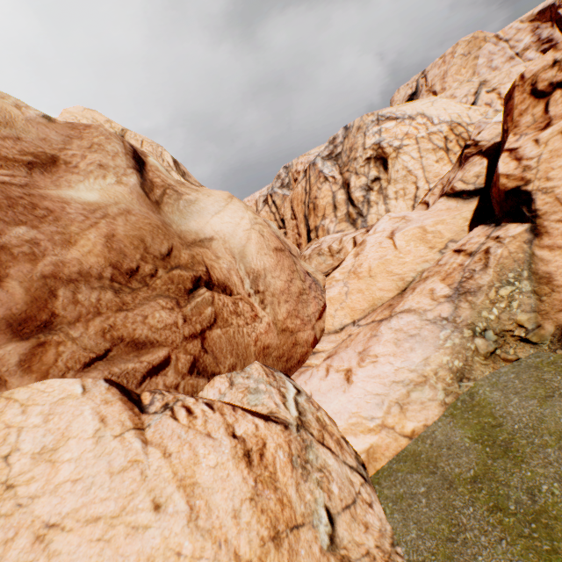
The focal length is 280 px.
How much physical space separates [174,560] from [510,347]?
9700 mm

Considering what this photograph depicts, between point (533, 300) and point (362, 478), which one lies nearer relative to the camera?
point (362, 478)

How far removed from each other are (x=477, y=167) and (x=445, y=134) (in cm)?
1163

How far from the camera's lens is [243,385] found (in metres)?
7.77

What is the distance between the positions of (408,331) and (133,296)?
836cm

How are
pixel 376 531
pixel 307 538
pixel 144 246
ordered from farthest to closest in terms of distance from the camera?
pixel 144 246 → pixel 376 531 → pixel 307 538

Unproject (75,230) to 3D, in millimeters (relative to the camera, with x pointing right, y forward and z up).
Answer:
(-4609, 6289, 1130)

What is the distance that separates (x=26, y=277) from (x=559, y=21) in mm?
80607

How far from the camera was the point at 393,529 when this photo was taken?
18.4 feet

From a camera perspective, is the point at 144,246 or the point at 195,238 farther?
the point at 195,238

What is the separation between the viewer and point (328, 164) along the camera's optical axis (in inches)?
1158

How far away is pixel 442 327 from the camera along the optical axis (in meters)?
8.84

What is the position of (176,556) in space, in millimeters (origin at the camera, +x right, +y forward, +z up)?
(-1432, 3867, -3789)

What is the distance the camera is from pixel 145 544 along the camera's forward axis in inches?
152

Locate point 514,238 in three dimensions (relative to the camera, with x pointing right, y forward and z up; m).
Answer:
(7.11, 8.57, 1.30)

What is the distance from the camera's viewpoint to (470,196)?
514 inches

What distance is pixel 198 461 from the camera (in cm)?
490

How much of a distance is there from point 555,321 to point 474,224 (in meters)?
5.55

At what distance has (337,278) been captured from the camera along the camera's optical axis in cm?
1396

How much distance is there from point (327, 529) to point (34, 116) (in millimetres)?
11726

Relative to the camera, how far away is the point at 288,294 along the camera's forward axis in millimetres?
10344

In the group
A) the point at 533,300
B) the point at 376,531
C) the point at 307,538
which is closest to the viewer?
the point at 307,538

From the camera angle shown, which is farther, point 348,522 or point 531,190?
point 531,190
